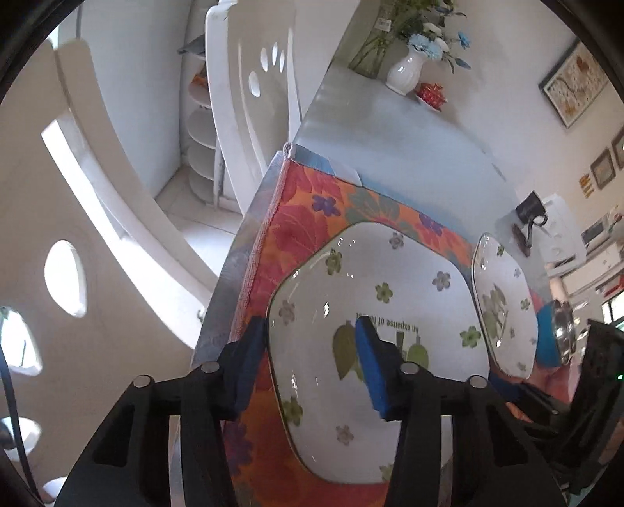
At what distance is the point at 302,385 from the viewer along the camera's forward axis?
0.385 ft

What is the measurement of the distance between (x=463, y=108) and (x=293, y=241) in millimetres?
886

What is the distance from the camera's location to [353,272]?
6.64 inches

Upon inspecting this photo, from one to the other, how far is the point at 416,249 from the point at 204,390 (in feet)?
0.587

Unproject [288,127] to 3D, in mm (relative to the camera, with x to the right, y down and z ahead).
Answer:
(-47, -297, 476)

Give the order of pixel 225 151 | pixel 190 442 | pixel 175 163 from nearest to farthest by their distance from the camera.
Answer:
pixel 190 442, pixel 225 151, pixel 175 163

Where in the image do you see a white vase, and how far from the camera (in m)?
[406,74], 0.497 m

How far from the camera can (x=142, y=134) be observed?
621 millimetres

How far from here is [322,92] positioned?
1.193 feet

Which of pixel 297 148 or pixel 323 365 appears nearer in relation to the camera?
pixel 323 365

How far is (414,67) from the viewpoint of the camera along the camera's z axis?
0.473m

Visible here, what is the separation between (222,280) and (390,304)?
0.127 metres

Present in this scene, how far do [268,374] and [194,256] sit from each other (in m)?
0.162

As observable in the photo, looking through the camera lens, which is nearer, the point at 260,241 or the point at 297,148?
the point at 260,241

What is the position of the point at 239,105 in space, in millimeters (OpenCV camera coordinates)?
(-80, -179, 227)

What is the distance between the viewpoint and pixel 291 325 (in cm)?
12.8

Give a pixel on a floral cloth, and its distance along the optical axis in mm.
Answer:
(304, 211), 196 mm

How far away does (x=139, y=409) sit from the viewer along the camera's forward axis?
0.050 meters

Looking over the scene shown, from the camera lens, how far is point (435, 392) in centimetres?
6.1
